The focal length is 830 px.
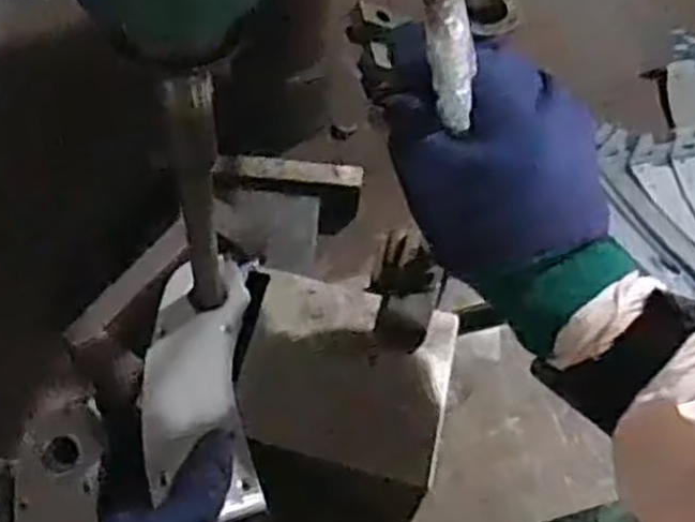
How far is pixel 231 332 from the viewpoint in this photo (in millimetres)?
534

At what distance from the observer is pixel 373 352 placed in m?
0.537

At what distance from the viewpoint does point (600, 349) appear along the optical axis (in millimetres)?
378

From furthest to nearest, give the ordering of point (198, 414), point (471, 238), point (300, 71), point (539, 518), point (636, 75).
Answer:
point (636, 75), point (300, 71), point (539, 518), point (198, 414), point (471, 238)

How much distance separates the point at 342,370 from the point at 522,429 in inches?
5.89

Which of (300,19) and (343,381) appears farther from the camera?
(300,19)

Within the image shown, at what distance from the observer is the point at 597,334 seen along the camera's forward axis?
1.230 ft

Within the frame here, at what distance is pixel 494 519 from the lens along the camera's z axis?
58.6 cm

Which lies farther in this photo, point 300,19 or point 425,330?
point 300,19

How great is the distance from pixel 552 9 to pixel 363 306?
48.6cm

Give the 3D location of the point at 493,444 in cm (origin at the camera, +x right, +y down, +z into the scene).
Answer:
(9.9, 12.6, 60.1)

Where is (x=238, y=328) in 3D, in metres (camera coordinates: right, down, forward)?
(-0.071, 0.043, 0.537)

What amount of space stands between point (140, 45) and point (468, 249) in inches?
6.82

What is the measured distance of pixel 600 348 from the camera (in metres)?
0.378

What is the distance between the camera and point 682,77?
2.793 ft

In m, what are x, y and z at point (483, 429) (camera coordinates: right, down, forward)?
(0.093, 0.116, 0.603)

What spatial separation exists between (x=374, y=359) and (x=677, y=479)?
211 mm

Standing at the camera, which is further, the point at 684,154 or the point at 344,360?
the point at 684,154

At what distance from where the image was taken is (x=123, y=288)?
532 mm

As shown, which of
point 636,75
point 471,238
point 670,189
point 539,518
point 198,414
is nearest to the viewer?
point 471,238

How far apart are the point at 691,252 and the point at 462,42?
1.460ft

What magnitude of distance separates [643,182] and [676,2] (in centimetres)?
28.2

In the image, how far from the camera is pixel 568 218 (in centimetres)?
38.8
